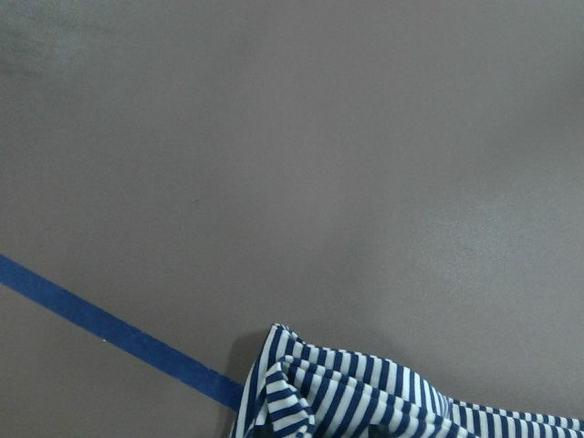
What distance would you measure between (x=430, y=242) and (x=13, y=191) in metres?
0.195

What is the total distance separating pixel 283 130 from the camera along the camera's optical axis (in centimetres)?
21.6

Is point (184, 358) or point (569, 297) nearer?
point (184, 358)

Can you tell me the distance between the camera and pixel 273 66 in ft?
0.740

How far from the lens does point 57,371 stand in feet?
0.561

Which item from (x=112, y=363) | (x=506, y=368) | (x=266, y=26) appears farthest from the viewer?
(x=266, y=26)

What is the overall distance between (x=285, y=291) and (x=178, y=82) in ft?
0.386

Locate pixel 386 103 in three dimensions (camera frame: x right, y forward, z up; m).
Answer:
(0.051, 0.230, 0.064)

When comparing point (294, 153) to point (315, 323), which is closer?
point (315, 323)

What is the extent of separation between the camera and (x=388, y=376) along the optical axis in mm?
169

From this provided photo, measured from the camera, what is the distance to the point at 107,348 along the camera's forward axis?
0.176 meters

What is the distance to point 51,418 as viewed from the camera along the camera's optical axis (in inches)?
6.54

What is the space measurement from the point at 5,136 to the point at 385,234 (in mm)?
184

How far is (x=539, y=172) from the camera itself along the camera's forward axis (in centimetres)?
23.2

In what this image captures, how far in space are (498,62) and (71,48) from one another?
235 millimetres

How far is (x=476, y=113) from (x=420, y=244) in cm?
8.6

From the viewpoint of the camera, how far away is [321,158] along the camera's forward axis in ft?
0.706

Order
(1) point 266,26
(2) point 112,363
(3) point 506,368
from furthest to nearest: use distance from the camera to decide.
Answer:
(1) point 266,26
(3) point 506,368
(2) point 112,363

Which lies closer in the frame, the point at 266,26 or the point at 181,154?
the point at 181,154

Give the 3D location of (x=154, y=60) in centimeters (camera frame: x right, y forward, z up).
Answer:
(-7.0, 21.6, 8.2)

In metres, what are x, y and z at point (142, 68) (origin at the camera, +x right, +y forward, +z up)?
(-0.075, 0.213, 0.077)

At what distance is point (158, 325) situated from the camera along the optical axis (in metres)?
0.181

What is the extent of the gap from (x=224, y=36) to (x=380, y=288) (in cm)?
15.4
